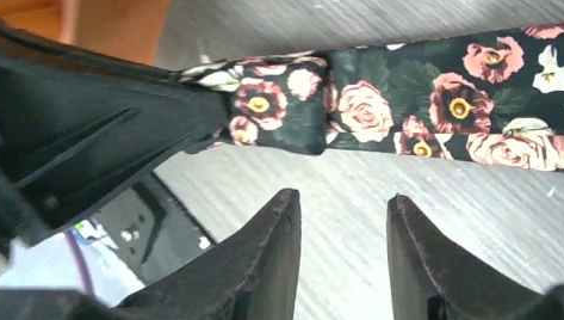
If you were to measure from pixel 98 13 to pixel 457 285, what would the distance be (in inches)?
8.00

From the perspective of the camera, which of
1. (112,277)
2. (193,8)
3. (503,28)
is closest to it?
(503,28)

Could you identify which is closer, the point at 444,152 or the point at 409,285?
the point at 409,285

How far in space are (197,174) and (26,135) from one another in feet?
0.391

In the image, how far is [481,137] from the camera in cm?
15.1

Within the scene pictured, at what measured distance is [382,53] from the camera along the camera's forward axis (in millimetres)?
172

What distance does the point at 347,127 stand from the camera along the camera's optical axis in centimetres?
19.1

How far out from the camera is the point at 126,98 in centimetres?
19.8

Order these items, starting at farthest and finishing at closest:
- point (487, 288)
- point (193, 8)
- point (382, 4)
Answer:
point (193, 8), point (382, 4), point (487, 288)

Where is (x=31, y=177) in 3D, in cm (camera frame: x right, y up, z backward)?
(-8.3, -0.6, -18.6)

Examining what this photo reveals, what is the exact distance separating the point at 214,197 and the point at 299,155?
0.263 ft

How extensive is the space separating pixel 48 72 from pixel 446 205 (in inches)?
5.76

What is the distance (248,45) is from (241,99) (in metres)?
0.034

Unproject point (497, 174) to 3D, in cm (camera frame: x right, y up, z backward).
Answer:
(7.5, -0.5, -17.0)

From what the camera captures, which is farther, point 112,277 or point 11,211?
point 112,277

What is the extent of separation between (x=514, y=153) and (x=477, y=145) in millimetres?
12

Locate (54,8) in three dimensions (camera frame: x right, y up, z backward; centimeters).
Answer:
(-13.5, 9.1, -32.7)

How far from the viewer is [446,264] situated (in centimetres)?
8.7

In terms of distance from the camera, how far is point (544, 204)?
0.533 ft

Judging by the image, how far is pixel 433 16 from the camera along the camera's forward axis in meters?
0.164

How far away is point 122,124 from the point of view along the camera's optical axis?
0.203 metres

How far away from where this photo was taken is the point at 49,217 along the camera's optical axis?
0.639ft

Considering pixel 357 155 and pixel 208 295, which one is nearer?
pixel 208 295
